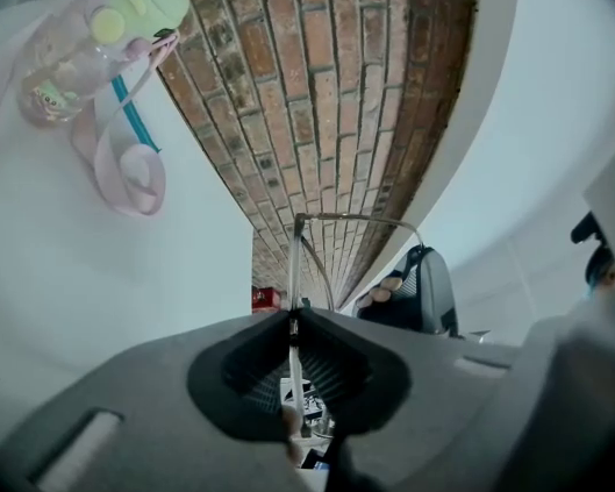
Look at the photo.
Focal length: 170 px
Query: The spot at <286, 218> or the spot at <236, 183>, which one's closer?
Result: the spot at <236, 183>
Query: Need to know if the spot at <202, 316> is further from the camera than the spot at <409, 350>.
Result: yes
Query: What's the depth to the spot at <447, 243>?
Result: 92.9 cm
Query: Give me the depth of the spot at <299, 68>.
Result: 25.1 cm
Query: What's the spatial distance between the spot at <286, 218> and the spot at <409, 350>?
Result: 69.8 cm
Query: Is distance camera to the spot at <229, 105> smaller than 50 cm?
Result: yes
